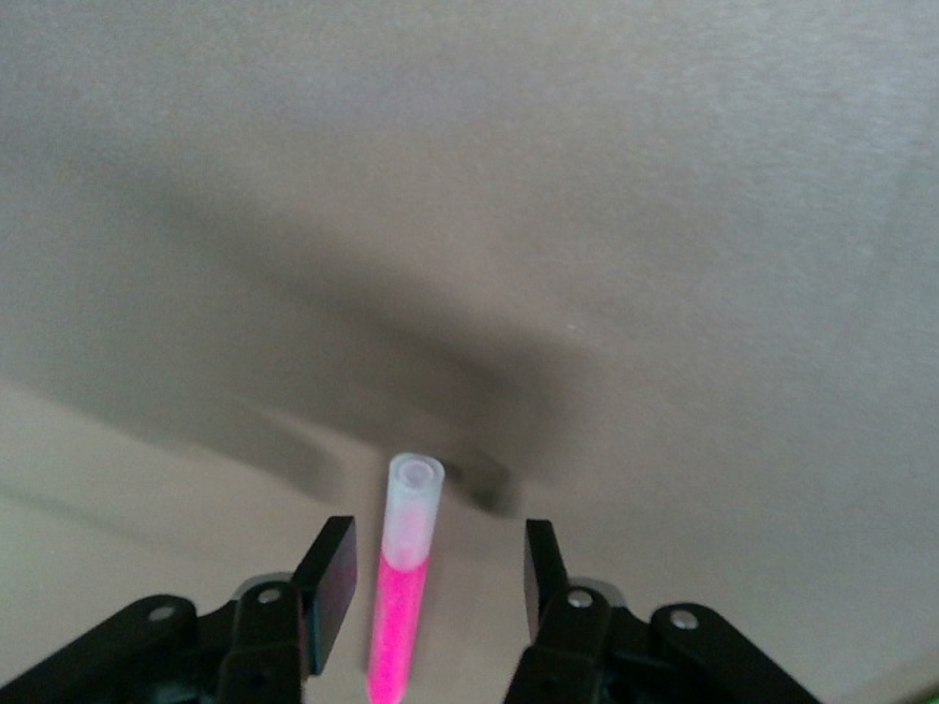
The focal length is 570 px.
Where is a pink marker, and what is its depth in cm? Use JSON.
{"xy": [415, 477], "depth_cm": 16.4}
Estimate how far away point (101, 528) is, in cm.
20.0
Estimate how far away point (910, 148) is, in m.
0.108
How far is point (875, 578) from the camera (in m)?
0.174
